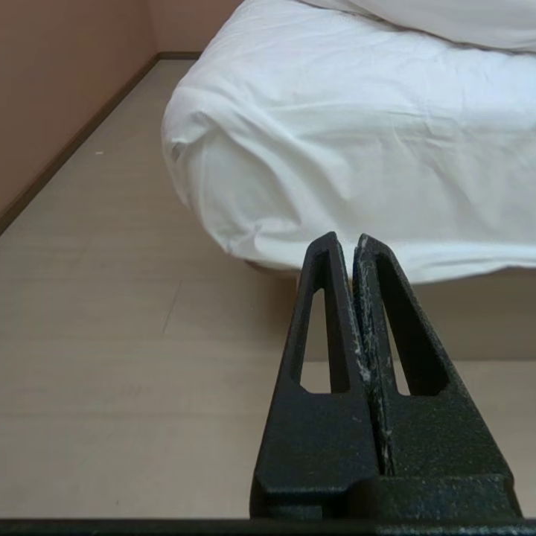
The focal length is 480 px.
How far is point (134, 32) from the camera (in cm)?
226.5
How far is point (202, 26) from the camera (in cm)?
256.4
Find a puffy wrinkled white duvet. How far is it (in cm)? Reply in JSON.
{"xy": [353, 127], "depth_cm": 64.7}
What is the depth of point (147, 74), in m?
2.42
